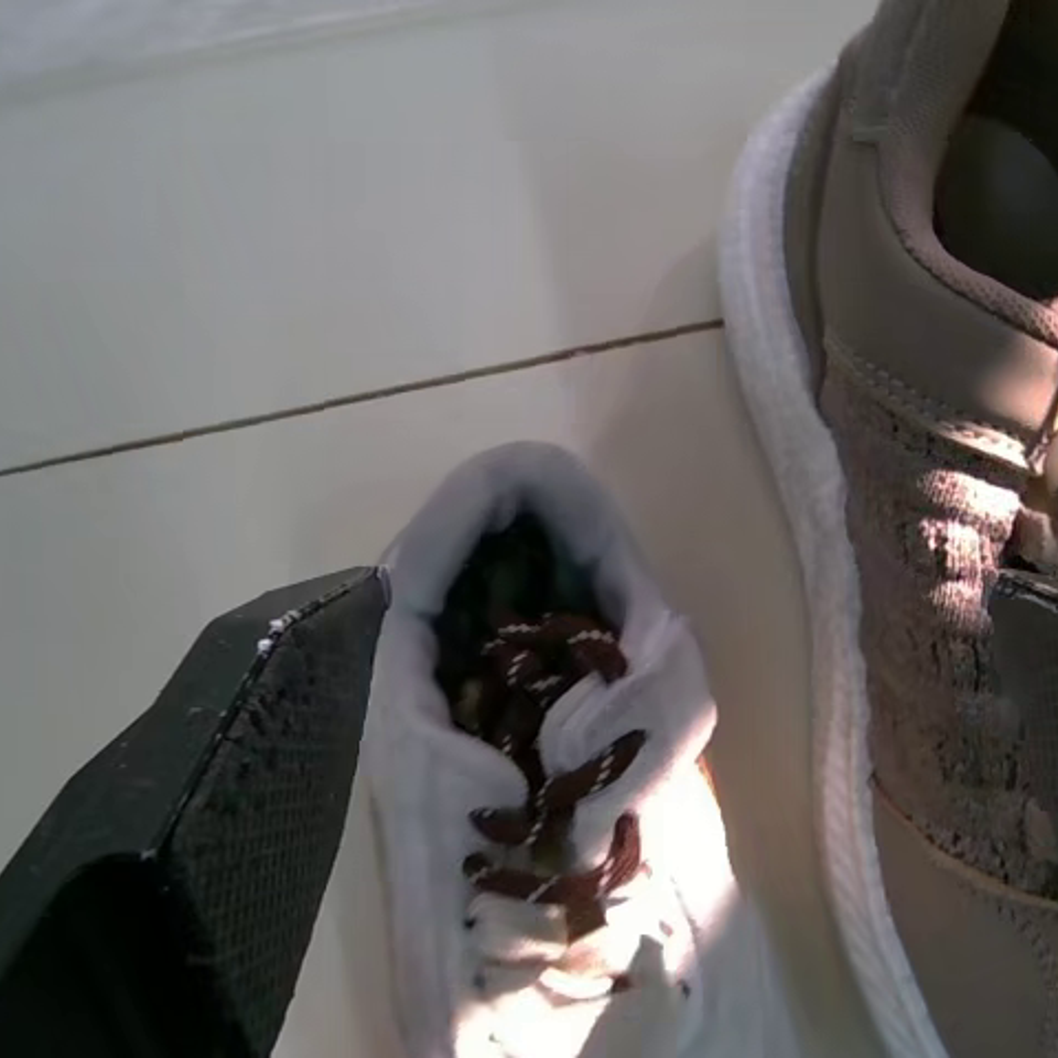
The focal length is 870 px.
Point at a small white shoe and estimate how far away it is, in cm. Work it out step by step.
Pixel: (569, 915)
Endpoints: (374, 788), (706, 743)
Size in pixels = √((706 - 374)² + (788 - 743)²) = 335 px
True size ≈ 5.7 cm
Depth = focal length × true size / size in pixels = 870 × 5.7 / 335 = 14.8 cm
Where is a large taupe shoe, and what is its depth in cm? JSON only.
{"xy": [1006, 292], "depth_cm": 13.0}
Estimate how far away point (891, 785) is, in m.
0.163
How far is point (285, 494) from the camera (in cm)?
20.8
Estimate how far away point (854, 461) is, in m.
0.162
